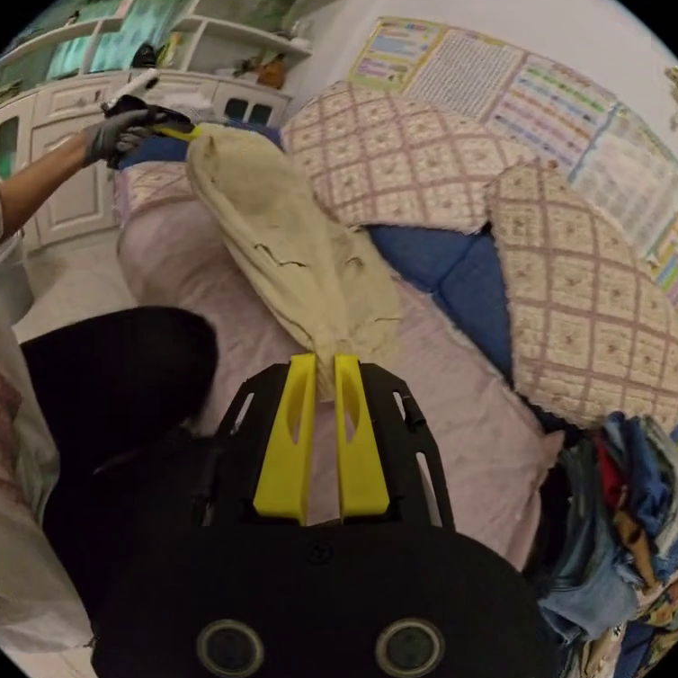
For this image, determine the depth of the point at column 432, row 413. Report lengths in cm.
47.9 cm
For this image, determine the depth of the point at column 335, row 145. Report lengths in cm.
85.7 cm
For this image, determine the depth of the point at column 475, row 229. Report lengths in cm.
72.6 cm
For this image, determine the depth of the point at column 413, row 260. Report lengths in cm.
80.0 cm
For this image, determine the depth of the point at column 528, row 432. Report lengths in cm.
58.0 cm
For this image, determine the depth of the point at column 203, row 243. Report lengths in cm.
53.1 cm
